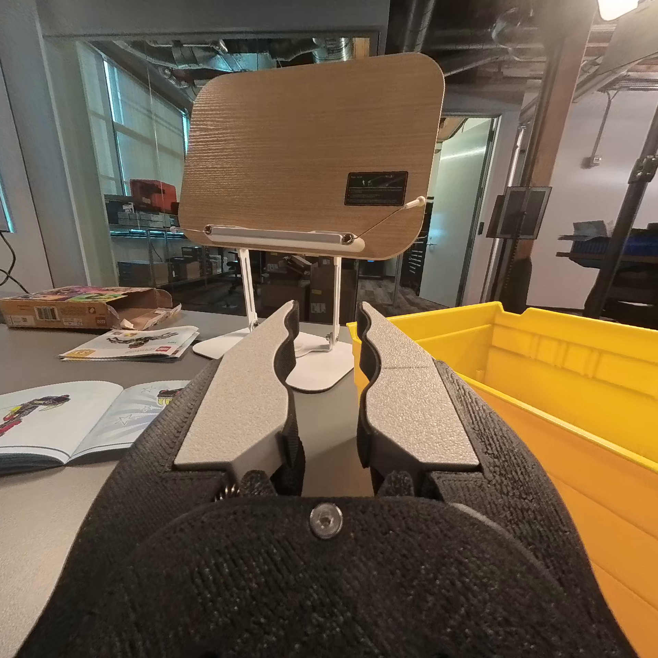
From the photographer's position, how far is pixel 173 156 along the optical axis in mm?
4600

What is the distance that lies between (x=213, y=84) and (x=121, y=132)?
473.9 cm

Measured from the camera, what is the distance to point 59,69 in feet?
8.20

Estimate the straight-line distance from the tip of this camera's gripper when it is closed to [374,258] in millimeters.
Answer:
191

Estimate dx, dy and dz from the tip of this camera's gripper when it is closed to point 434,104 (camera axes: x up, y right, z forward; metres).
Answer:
(0.236, 0.117, 0.153)

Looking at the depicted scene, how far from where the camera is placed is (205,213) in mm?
386

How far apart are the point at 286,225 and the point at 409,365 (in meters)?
0.31

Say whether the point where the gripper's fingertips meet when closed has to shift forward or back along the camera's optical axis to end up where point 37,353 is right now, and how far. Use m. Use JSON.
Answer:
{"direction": "forward", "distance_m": 0.200}

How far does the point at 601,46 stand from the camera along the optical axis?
2.24 metres

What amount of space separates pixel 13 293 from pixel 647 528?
1019 millimetres

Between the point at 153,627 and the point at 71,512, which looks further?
the point at 71,512

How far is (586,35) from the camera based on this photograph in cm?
196.1

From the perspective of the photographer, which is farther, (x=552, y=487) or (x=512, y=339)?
(x=512, y=339)

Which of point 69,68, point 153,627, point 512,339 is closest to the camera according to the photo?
point 153,627

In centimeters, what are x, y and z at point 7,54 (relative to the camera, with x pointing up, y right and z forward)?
(231.9, -271.2, 233.0)

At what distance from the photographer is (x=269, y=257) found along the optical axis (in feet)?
13.09

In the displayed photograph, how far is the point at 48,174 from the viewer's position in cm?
259.0

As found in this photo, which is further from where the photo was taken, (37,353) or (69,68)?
(69,68)

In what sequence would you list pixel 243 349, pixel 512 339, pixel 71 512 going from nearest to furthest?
pixel 243 349 < pixel 71 512 < pixel 512 339

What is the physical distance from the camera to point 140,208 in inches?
136.10

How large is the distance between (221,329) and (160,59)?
422.4cm

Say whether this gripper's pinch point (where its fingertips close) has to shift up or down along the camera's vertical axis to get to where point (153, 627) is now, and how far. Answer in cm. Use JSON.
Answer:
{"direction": "down", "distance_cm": 5.6}

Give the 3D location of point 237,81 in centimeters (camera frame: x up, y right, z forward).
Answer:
(33.7, -12.4, 37.6)

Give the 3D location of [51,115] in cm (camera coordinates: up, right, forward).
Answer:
(189.0, -245.3, 244.1)

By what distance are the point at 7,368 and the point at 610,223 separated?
268.4 cm

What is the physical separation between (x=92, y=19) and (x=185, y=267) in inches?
96.38

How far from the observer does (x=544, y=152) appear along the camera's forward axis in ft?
7.20
